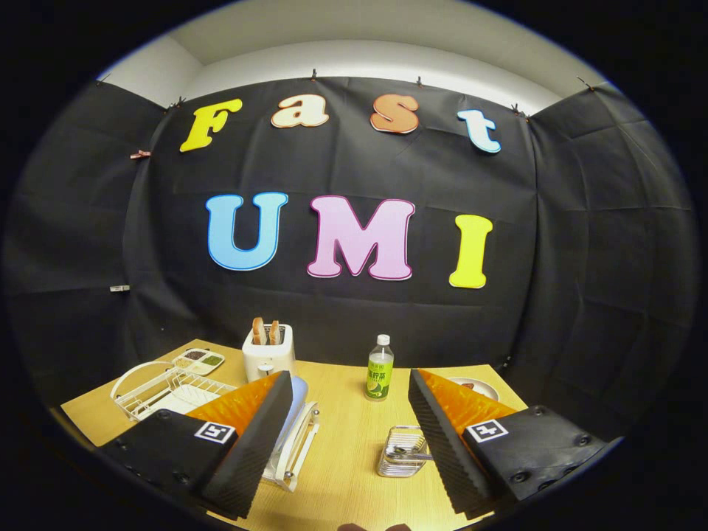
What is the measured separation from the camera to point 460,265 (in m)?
0.790

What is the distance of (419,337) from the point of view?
2.597 feet

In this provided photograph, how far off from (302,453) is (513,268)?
95.7 cm

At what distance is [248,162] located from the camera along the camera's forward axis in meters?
0.749

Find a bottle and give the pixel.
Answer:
(380,369)

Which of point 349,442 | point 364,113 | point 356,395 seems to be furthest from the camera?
point 364,113

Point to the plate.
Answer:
[299, 391]

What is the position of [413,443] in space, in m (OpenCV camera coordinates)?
(0.102, 0.348, 0.293)

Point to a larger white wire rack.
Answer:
(169, 391)

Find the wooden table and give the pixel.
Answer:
[349, 472]

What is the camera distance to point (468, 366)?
0.677 metres

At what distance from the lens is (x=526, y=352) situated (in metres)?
0.754

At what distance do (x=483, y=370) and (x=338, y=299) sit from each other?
56.3cm

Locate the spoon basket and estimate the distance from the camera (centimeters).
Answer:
(402, 450), 28.8 centimeters

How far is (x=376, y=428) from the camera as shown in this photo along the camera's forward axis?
40.3cm

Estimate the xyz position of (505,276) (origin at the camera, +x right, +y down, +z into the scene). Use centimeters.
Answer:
(58.4, 4.4, 80.0)

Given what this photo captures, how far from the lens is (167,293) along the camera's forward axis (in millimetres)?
777

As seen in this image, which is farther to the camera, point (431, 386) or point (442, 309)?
point (442, 309)

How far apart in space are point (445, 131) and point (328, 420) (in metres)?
1.132

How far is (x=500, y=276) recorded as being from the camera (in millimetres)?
799

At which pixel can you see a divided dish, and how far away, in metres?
(200,360), 0.594 metres

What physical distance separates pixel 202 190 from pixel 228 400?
3.047ft

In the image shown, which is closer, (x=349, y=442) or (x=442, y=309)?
(x=349, y=442)
